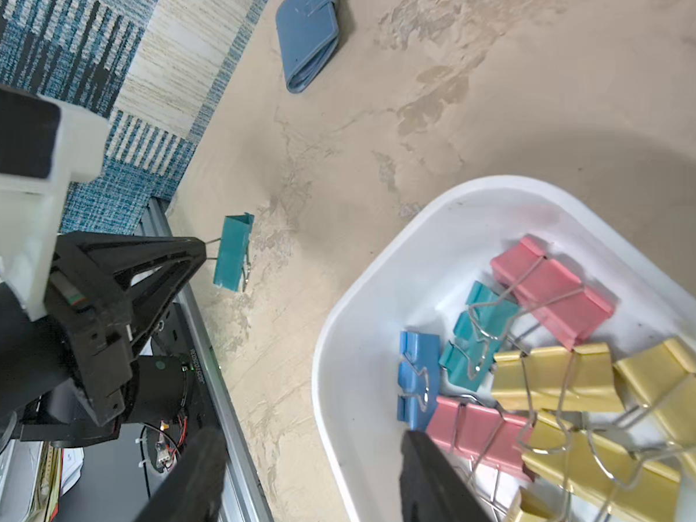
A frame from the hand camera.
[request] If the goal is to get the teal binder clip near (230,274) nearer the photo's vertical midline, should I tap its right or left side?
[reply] left
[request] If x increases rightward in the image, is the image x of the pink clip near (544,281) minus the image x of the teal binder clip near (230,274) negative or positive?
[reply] positive
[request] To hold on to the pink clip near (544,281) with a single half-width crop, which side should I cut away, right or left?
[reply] left
